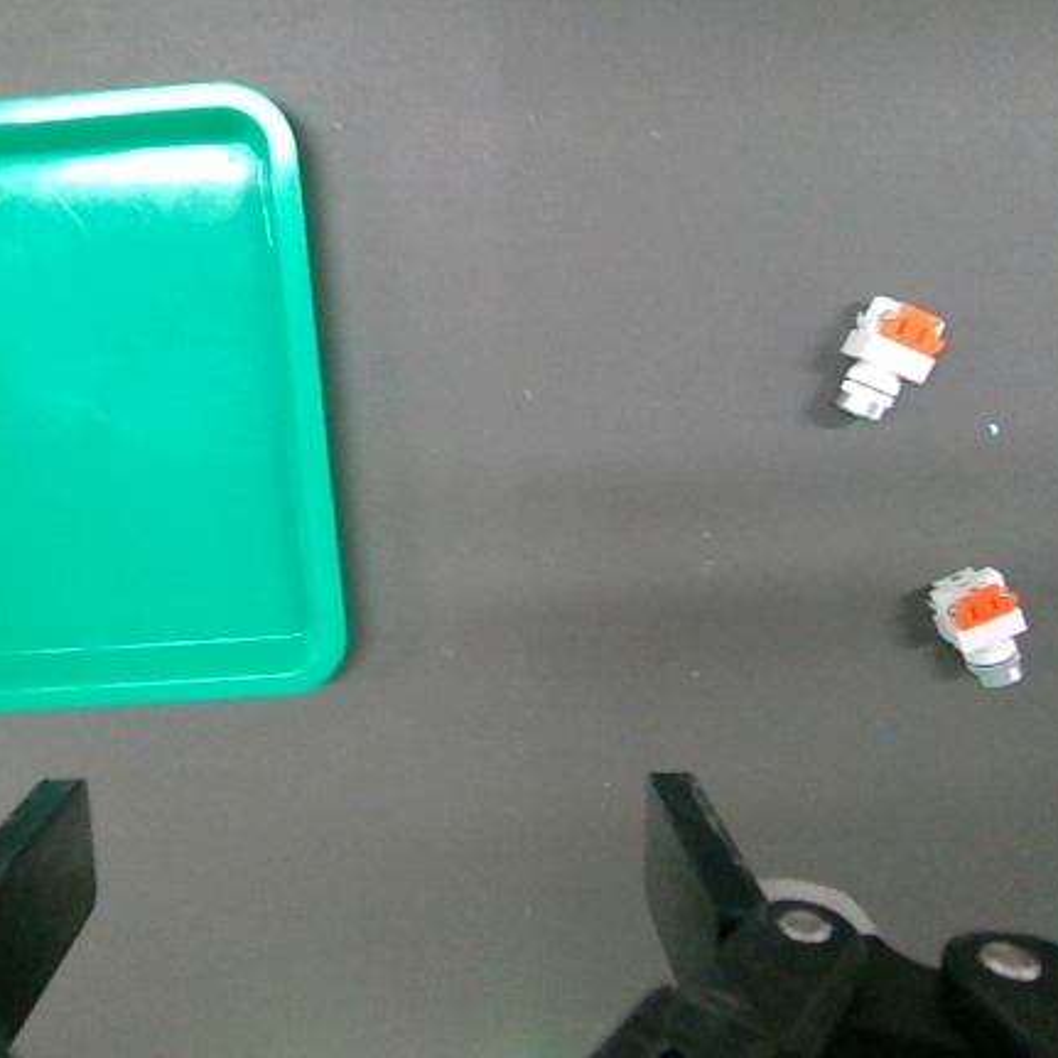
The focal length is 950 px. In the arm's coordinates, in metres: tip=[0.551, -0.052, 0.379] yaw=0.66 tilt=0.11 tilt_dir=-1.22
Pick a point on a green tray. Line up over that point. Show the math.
Green tray: at (62, 283)
Where the gripper would land: (436, 458)
Gap right in the picture ≈ -0.203 m
Gap up in the picture ≈ 0.102 m
Picture right, in the arm's axes = (cos(yaw), sin(yaw)) = (cos(0.66), sin(0.66)) = (0.790, 0.613)
Picture up, in the arm's axes = (-sin(yaw), cos(yaw)) = (-0.613, 0.790)
Move = gap right × picture right + gap up × picture up = -0.203 × (0.790, 0.613) + 0.102 × (-0.613, 0.790) = (-0.223, -0.044) m
Target = tip + move = (0.551, -0.052) + (-0.223, -0.044) = (0.328, -0.096) m
Length of the move = √((-0.223)² + (-0.044)²) = 0.227 m
Lined up before moving (within 0.02 m)? 0.227 ≥ 0.02, so no
